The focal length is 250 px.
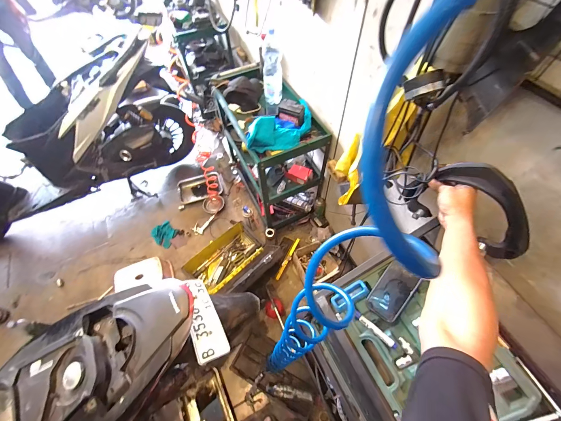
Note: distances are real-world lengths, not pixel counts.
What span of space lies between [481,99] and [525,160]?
6.33 inches

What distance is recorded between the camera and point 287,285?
1523mm

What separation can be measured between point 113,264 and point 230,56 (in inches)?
69.18

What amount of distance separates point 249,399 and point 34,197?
185.2 cm

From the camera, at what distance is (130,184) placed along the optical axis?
6.254 ft

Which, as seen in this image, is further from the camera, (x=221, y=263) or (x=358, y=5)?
(x=221, y=263)

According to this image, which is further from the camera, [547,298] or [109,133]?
[109,133]

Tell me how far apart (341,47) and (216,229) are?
1346 mm

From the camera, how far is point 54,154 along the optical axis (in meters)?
1.374

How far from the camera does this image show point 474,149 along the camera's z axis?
567mm

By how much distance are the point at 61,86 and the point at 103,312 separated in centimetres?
133.3

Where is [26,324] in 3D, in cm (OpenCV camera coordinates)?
(-141.0, 63.3, 136.3)

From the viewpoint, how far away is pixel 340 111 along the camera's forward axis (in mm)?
1006

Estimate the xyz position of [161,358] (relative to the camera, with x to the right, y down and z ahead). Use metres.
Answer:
(-0.293, 0.365, 0.604)

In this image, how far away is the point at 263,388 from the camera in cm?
125.5

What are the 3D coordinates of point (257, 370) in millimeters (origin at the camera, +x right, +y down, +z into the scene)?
(-123, 846, 1298)

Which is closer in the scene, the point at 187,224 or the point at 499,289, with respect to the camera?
the point at 499,289

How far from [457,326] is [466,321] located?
0.012 meters

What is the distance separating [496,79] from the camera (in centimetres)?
43.0

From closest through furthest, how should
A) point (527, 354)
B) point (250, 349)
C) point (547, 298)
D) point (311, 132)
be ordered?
point (527, 354)
point (547, 298)
point (311, 132)
point (250, 349)

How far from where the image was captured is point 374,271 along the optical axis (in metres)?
0.673

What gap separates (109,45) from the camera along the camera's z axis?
4.354ft

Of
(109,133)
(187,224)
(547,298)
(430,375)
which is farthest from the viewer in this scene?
(187,224)
